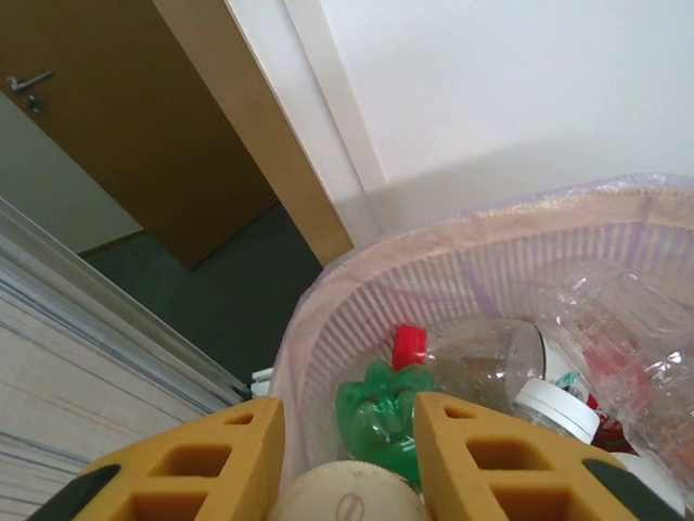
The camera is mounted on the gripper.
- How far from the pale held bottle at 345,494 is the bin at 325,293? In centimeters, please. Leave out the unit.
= 19.4
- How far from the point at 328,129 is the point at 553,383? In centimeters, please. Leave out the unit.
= 28.4
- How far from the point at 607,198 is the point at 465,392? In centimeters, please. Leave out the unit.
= 13.9
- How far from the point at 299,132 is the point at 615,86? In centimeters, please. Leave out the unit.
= 29.6
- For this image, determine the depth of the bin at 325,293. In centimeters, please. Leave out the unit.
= 26.0
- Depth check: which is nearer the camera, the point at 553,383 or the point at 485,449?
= point at 485,449
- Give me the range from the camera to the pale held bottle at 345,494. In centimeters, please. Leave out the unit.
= 6.7
